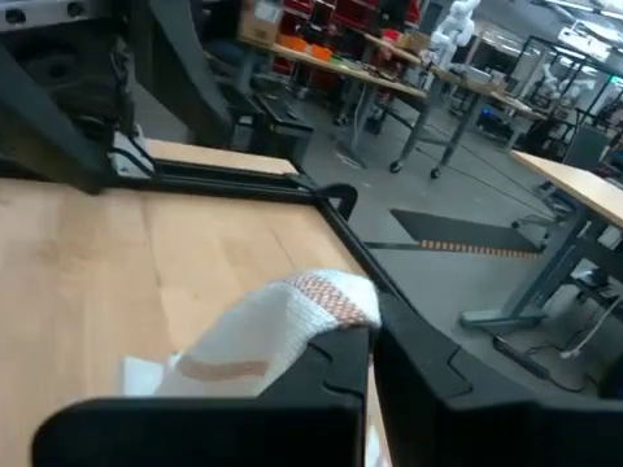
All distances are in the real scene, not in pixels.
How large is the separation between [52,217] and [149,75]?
1.314ft

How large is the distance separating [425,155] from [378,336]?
191.10 inches

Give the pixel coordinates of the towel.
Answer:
(300,318)

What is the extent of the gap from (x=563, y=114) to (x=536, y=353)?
3.75 m

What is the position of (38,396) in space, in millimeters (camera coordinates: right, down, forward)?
(-208, 124, 325)

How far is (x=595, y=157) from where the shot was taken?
11.196 ft

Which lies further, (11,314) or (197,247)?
(197,247)

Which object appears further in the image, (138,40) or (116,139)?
(116,139)

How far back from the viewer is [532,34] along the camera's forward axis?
467.4 centimetres

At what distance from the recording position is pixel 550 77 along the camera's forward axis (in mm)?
4785

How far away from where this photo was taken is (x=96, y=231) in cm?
50.6

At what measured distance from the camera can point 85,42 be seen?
17.2 cm

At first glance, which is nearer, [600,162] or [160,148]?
[160,148]

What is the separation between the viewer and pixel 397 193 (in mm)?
3395

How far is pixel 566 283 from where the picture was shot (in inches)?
98.58

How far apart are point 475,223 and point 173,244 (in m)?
3.29

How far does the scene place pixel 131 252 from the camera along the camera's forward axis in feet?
1.63

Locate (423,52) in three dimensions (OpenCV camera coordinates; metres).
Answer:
(0.970, -1.559, 3.566)
